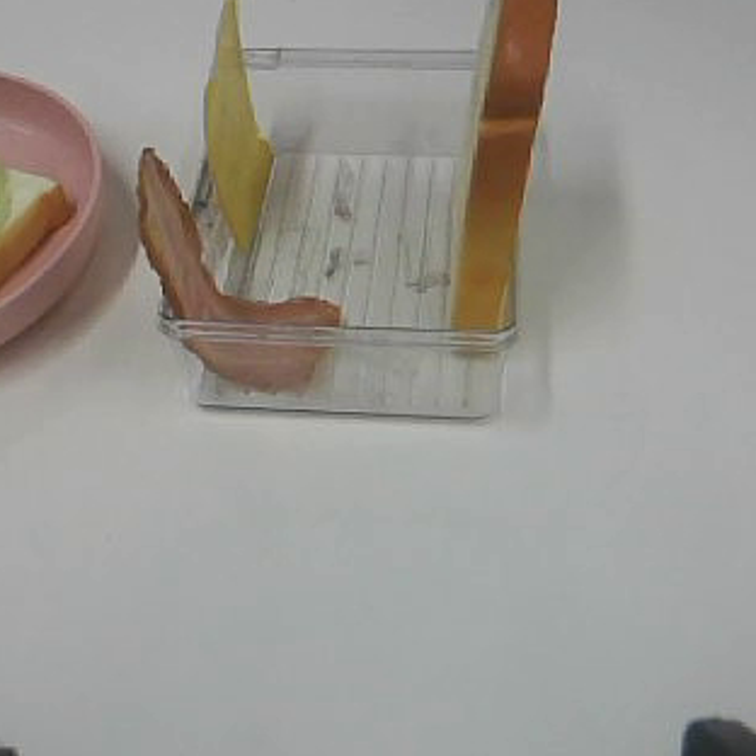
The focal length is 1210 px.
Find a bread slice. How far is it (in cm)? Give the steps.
Location: (519, 15)
Edges: (466, 141), (531, 151)
Span in the image = √((531 − 466)² + (151 − 141)²) = 66 px
Actual span ≈ 2.2 cm
Depth = focal length × actual span / span in the image = 1210 × 2.2 / 66 = 40.3 cm
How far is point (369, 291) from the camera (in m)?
0.522
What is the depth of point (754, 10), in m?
0.647
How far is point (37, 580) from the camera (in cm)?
43.2
